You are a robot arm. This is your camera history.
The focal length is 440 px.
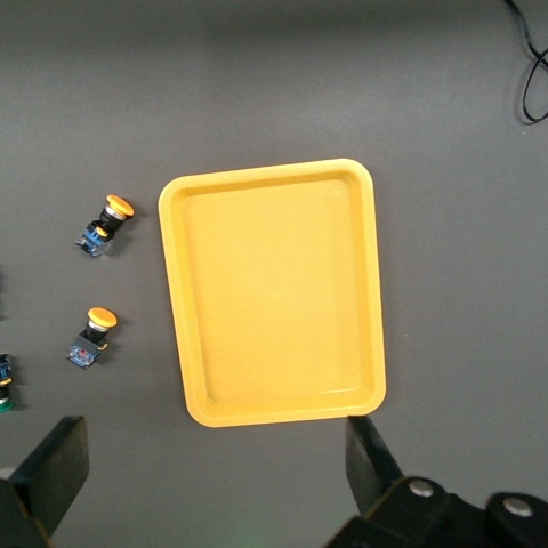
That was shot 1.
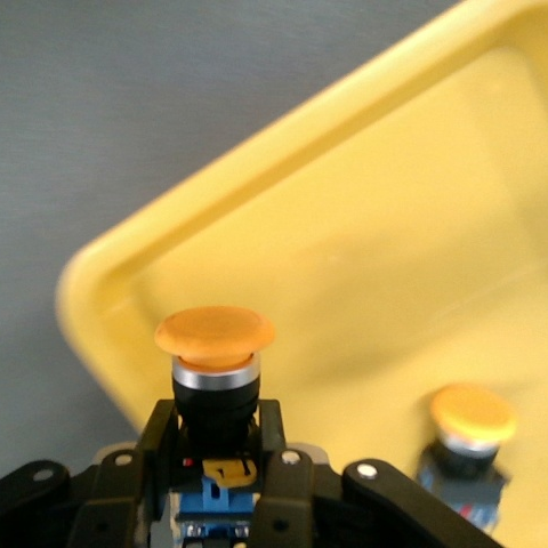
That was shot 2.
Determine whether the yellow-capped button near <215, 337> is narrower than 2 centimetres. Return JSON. {"value": false}
